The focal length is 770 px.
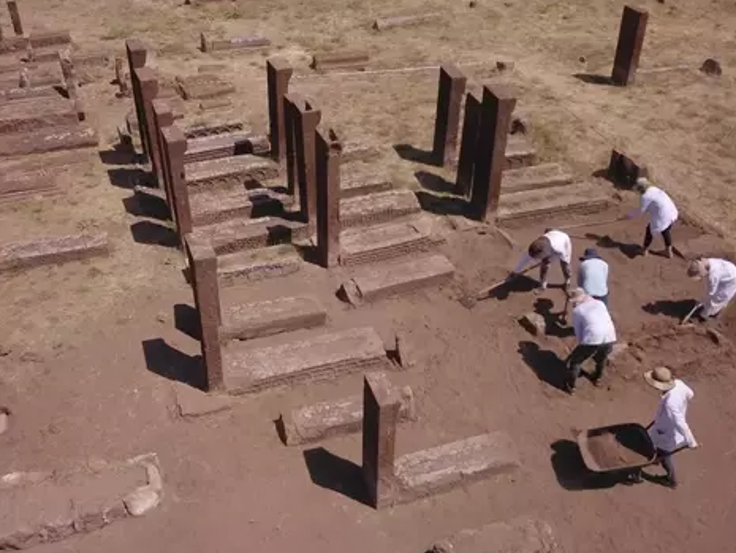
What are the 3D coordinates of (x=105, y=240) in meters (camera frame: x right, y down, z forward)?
(-3.93, -0.54, 11.50)

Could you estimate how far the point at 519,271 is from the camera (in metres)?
10.7

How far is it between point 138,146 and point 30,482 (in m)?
7.68

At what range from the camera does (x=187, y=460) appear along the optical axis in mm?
8503

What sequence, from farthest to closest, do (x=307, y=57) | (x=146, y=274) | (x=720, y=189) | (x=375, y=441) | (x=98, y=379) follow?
1. (x=307, y=57)
2. (x=720, y=189)
3. (x=146, y=274)
4. (x=98, y=379)
5. (x=375, y=441)

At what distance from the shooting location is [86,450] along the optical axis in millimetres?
8616

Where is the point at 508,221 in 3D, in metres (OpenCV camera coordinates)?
(2.28, -0.90, 12.55)

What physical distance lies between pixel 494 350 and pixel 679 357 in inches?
93.1

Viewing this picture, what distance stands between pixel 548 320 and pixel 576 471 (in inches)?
101

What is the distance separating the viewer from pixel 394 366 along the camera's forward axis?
9830 mm

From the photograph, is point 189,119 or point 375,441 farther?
point 189,119

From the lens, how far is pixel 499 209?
12545 millimetres

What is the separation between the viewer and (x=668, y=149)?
14.6 metres

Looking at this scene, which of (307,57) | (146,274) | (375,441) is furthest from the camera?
(307,57)

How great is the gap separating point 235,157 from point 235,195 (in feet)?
3.80

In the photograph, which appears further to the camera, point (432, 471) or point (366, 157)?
point (366, 157)

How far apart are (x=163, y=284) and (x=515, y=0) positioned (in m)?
14.6

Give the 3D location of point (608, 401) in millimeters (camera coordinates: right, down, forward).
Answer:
(2942, 1530, 9498)

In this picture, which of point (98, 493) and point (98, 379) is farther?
point (98, 379)

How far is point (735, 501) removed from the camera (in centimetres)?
832

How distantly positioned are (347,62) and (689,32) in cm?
892

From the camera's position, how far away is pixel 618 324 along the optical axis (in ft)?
35.1

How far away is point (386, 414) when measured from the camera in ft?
23.7
